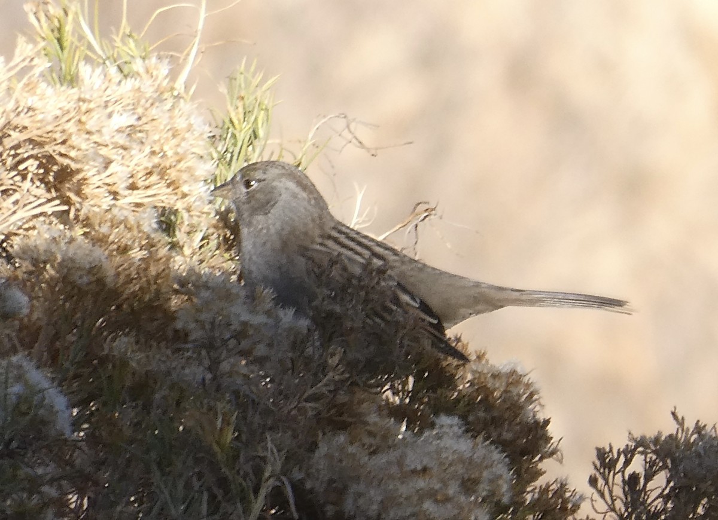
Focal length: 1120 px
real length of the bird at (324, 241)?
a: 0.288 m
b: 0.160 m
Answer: b
